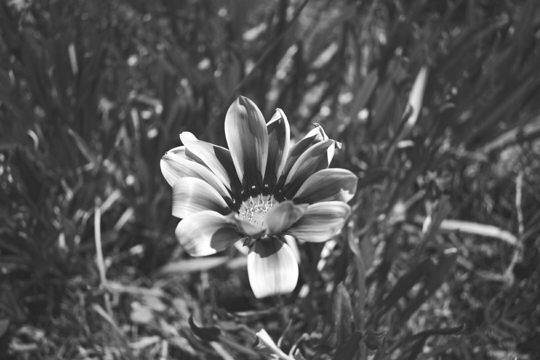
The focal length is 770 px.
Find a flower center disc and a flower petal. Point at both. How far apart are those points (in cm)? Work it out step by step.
Flower center disc: at (256, 209), depth ≈ 29.5 cm
Flower petal: at (248, 142), depth ≈ 28.6 cm
Difference across the image ≈ 2.5 cm
Depth difference = 29.5 − 28.6 = 0.9 cm
Total distance = √(difference across the image² + depth difference²) = √(2.5² + 0.9²) = 2.7 cm
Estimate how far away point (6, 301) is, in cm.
34.3
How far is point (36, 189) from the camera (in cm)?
37.1
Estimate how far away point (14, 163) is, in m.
0.368
